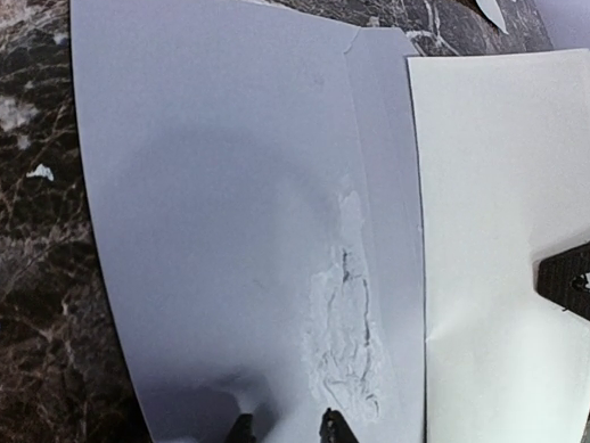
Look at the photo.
(1) To bring the marble within the gripper's grasp, should the gripper travel toward the camera image's right side?
Solution: no
(2) Measured horizontally, which side edge of the photo is a shorter distance from the marble: right or left?
Solution: left
